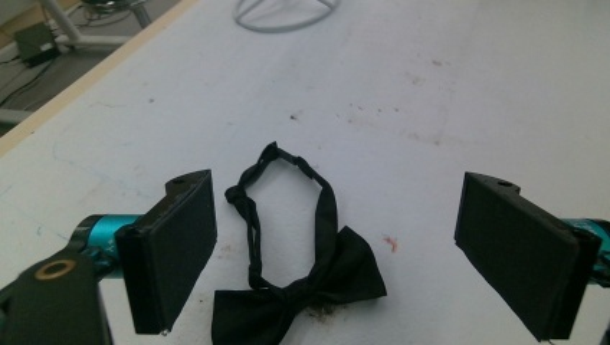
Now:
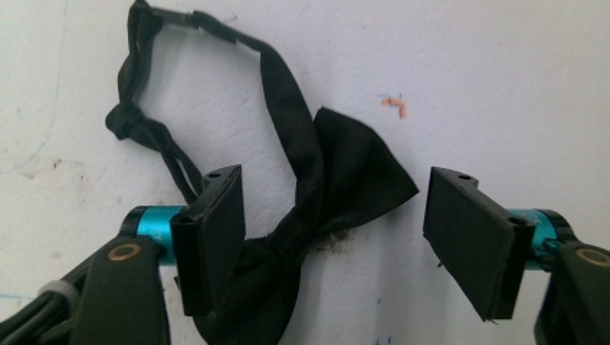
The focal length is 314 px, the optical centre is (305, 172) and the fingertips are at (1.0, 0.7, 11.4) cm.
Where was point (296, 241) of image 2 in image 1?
[300, 292]
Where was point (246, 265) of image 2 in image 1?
[261, 299]
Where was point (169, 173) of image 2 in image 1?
[246, 237]
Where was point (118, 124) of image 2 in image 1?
[231, 195]
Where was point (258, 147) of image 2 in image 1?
[300, 237]
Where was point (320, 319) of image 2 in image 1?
out of view
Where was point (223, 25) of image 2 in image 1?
[310, 167]
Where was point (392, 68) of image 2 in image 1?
[396, 222]
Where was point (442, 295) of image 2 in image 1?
out of view
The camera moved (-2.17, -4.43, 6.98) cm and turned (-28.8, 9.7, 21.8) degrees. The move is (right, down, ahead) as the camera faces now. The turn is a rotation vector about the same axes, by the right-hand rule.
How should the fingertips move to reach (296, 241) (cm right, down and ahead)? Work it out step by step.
In image 1: (300, 292)
Lens distortion: small
Corrected for the turn = (300, 292) rotated by (28.8, -9.7, -21.8) degrees = (262, 136)
Disparity in y = 136 - 241 = -105 px
Pixels from centre = 136 - 172 = -36 px
Depth = (focal length * move down - pixels from centre * move ahead) / disparity = (314 * (-4.43) - (-36) * 6.98) / (-105) = (-1391.02 - (-251.28)) / (-105) = -1139.74 / (-105) = 10.9 cm
Right of the camera = (x - centre x) * depth / focal length = (296 - 305) * 10.9 / 314 = -0.3 cm
Down from the camera = (y - centre y) * depth / focal length = (241 - 172) * 10.9 / 314 = 2.4 cm
Offset = (right, down, depth) - fingertips = (-0.3, 2.4, 10.9) - (1.0, 0.7, 11.4) = (-1.3, 1.7, -0.5) cm
Between the fingers? maybe
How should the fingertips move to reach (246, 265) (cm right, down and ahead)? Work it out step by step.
In image 1: (261, 299)
Lens distortion: small
Corrected for the turn = (261, 299) rotated by (28.8, -9.7, -21.8) degrees = (230, 156)
Disparity in y = 156 - 265 = -109 px
Pixels from centre = 156 - 172 = -16 px
Depth = (focal length * move down - pixels from centre * move ahead) / disparity = (314 * (-4.43) - (-16) * 6.98) / (-109) = (-1391.02 - (-111.68)) / (-109) = -1279.34 / (-109) = 11.7 cm
Right of the camera = (x - centre x) * depth / focal length = (246 - 305) * 11.7 / 314 = -2.2 cm
Down from the camera = (y - centre y) * depth / focal length = (265 - 172) * 11.7 / 314 = 3.5 cm
Offset = (right, down, depth) - fingertips = (-2.2, 3.5, 11.7) - (1.0, 0.7, 11.4) = (-3.2, 2.8, 0.3) cm
Between the fingers? no
